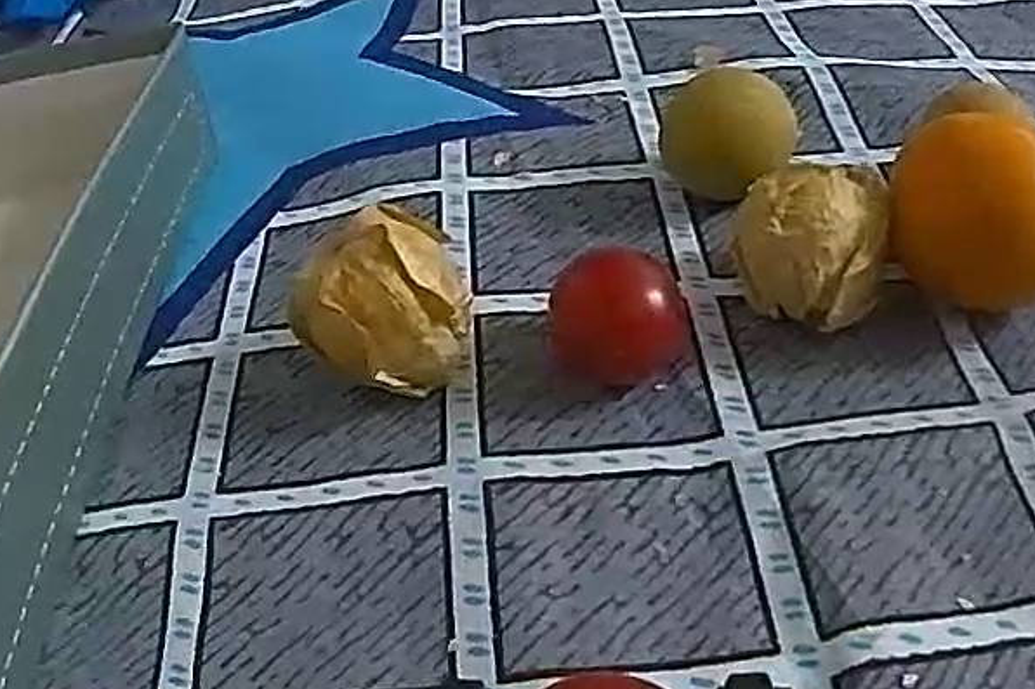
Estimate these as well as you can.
What's bigger in reality, the small red tomato at (x=622, y=323) or the orange at (x=988, y=198)?
The orange.
To place the orange at (x=988, y=198) at the small red tomato at (x=622, y=323), which direction across the image would it travel, left or right?
Left.
I need the image direction: is the orange at (x=988, y=198) up or down from the small red tomato at (x=622, y=323) in this shot?
Up.
